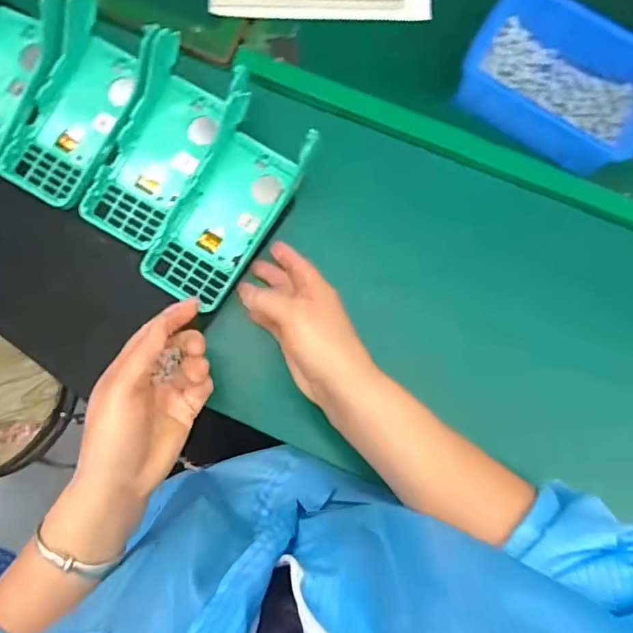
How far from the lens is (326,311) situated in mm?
374

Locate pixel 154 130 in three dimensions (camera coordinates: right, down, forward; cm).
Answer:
(-14.9, -16.8, 46.5)

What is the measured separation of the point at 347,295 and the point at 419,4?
27.3 centimetres

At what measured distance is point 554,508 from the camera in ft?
1.132

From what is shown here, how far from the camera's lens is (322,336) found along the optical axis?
0.361 metres

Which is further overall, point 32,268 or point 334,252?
point 334,252

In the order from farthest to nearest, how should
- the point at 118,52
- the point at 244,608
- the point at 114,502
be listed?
the point at 118,52 > the point at 114,502 > the point at 244,608

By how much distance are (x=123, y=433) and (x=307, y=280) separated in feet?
0.557

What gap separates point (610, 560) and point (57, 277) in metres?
0.437

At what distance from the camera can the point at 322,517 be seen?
1.233 ft

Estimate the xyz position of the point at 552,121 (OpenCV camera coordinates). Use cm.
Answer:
(18.0, -15.3, 44.8)

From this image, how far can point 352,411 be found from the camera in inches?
14.10

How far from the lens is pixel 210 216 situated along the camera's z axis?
452mm

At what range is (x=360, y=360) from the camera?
0.368 meters

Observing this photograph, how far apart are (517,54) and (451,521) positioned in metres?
0.392

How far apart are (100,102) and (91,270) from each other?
158 mm

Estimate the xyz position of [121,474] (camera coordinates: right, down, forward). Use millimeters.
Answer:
(-127, 102, 324)

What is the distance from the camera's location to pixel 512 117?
0.458 meters

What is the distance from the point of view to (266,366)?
0.490 metres

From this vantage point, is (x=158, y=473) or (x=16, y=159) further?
(x=16, y=159)

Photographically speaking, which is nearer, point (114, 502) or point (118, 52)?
point (114, 502)

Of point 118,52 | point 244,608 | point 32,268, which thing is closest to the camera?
point 244,608

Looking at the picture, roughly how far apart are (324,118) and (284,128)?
0.039 m
